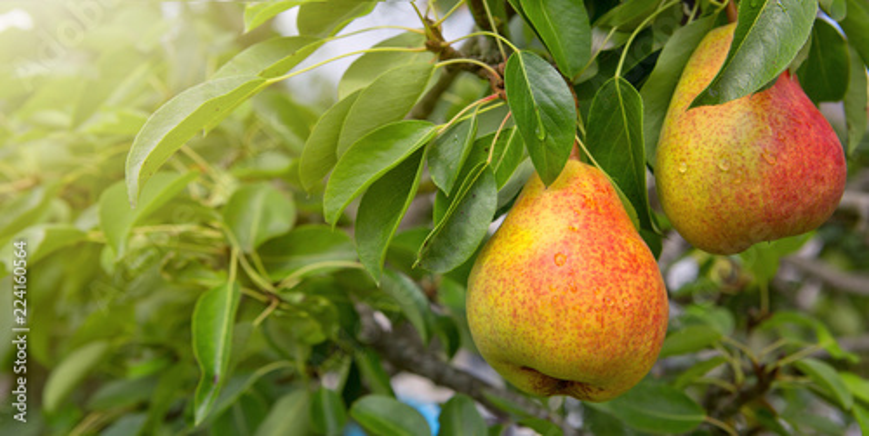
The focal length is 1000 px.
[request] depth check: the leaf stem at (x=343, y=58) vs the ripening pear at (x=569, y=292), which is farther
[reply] The leaf stem.
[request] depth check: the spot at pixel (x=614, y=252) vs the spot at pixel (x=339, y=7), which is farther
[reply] The spot at pixel (x=339, y=7).
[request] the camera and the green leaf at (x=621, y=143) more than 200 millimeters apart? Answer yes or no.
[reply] Yes.
